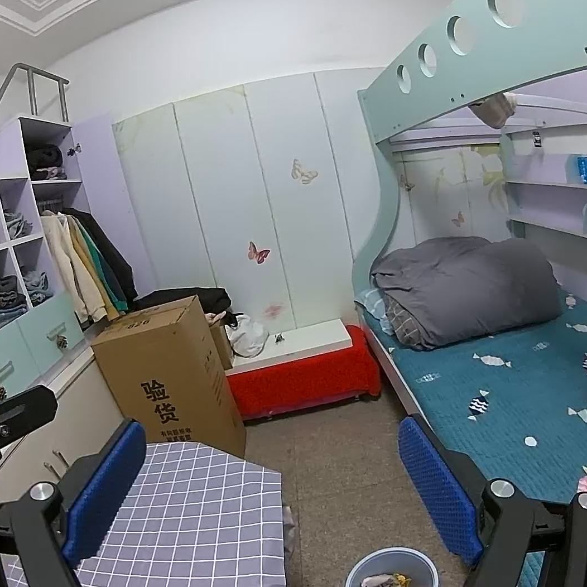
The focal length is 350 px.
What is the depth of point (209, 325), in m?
1.70
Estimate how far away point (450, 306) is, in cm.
128.9
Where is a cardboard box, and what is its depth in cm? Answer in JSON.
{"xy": [225, 352], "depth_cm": 176.0}
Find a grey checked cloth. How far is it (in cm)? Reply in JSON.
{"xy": [185, 581], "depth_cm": 40.8}
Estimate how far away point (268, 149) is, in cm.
168.4
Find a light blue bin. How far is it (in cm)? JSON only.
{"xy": [405, 561], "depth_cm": 74.8}
